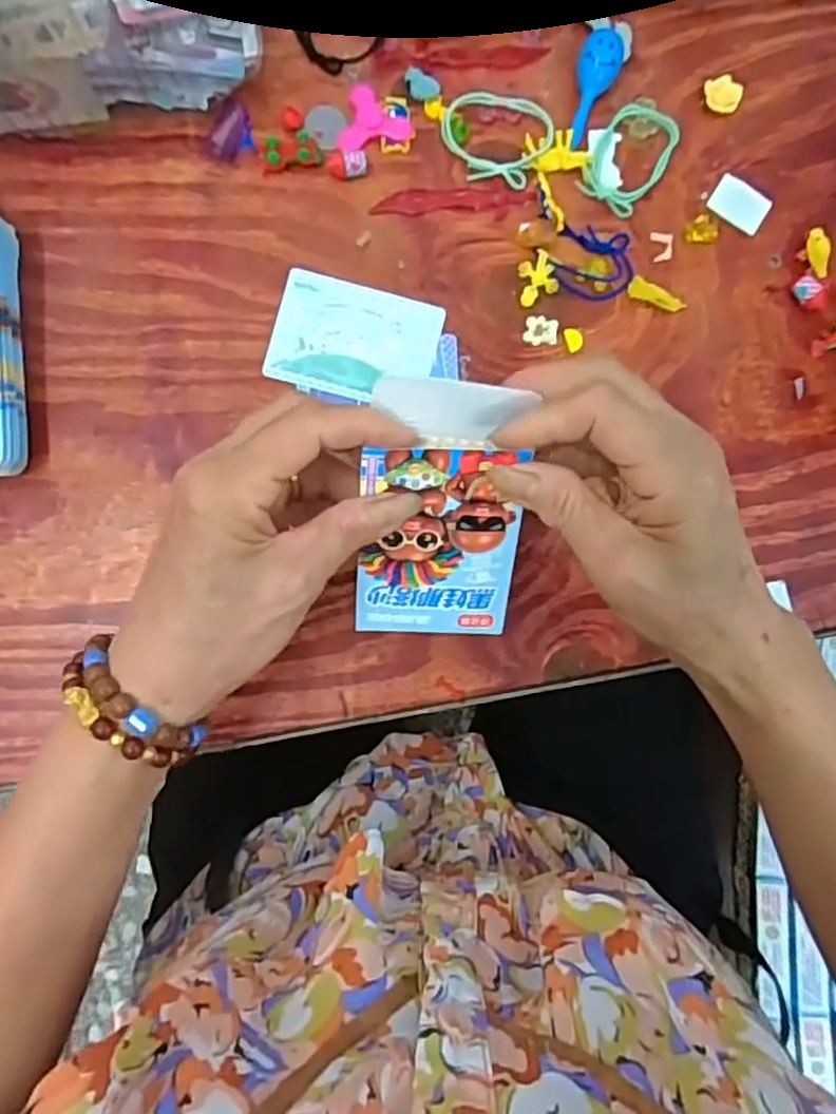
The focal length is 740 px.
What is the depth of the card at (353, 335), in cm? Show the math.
Edge pixels: (274, 320), (434, 365)
Physical size ≈ 8.9 cm
Apparent size = sqrt((434 - 274)^2 + (365 - 320)^2) = 166 px
Depth = focal length * physical size / apparent size = 740 * 8.9 / 166 = 39.7 cm
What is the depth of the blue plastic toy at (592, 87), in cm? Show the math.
Edge pixels: (619, 32), (570, 147)
Physical size ≈ 7.0 cm
Apparent size = sqrt((619 - 570)^2 + (147 - 32)^2) = 125 px
Depth = focal length * physical size / apparent size = 740 * 7.0 / 125 = 41.4 cm
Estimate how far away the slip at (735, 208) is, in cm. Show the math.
Edge pixels: (714, 188), (764, 221)
Physical size ≈ 3.4 cm
Apparent size = sqrt((764 - 714)^2 + (221 - 188)^2) = 60 px
Depth = focal length * physical size / apparent size = 740 * 3.4 / 60 = 41.9 cm
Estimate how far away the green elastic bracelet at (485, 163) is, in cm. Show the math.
Edge pixels: (441, 137), (553, 137)
Physical size ≈ 6.2 cm
Apparent size = 553 - 441 = 112 px
Depth = focal length * physical size / apparent size = 740 * 6.2 / 112 = 41.0 cm
